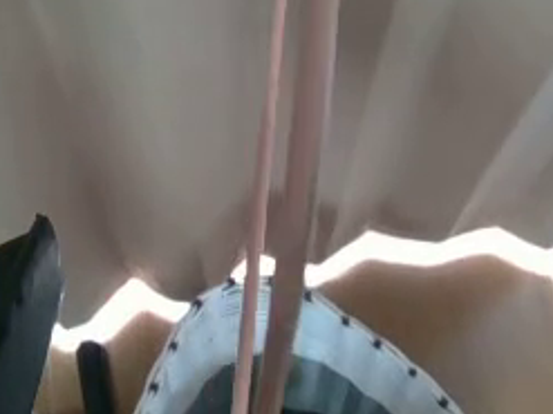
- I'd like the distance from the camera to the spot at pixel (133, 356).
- About 1.094 m
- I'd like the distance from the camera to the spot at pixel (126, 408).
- About 1.063 m
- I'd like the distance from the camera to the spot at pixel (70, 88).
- About 0.716 m
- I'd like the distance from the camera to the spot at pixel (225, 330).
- About 0.704 m
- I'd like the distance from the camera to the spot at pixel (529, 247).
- About 1.244 m
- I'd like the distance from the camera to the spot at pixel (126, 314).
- About 1.121 m
